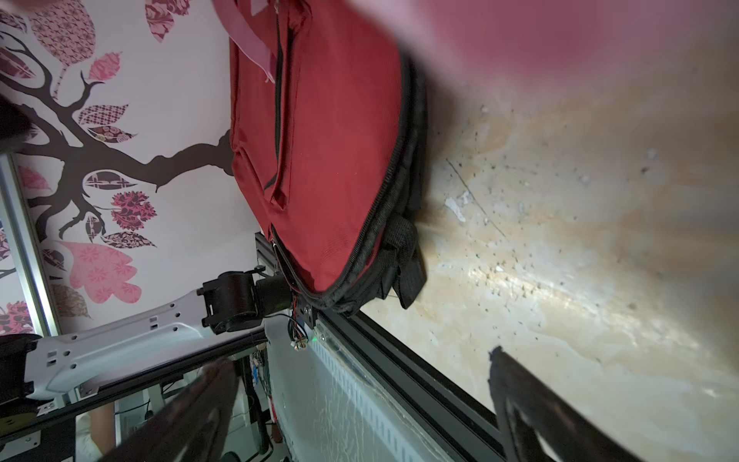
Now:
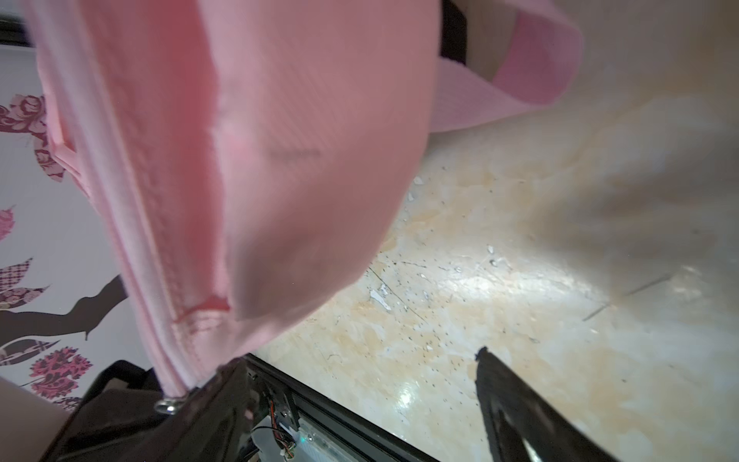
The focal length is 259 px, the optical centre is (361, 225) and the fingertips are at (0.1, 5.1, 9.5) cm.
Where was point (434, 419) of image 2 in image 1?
[472, 344]
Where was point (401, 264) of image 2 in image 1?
[501, 168]
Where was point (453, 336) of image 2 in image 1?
[538, 259]
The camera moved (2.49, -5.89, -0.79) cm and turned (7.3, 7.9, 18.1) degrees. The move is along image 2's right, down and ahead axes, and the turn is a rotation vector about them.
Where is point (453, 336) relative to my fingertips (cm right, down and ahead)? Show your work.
In image 1: (538, 259)
Lens distortion: small
Without the rotation = (538, 259) rotated by (-7.3, -7.9, -18.1) degrees = (498, 241)
Disparity in y = 241 - 336 = -95 px
Pixels from centre = 241 - 225 = 16 px
Depth = (focal length * move down - pixels from centre * move ahead) / disparity = (259 * (-5.89) - 16 * (-0.79)) / (-95) = (-1525.51 - (-12.64)) / (-95) = -1512.87 / (-95) = 15.9 cm
Right of the camera ~ 5.7 cm
Down from the camera ~ 6.4 cm
From the fingertips = (right, down, depth) - fingertips = (5.7, 6.4, 15.9) - (0.1, 5.1, 9.5) = (5.6, 1.3, 6.4) cm
Would closing now pinch that exact spot? no
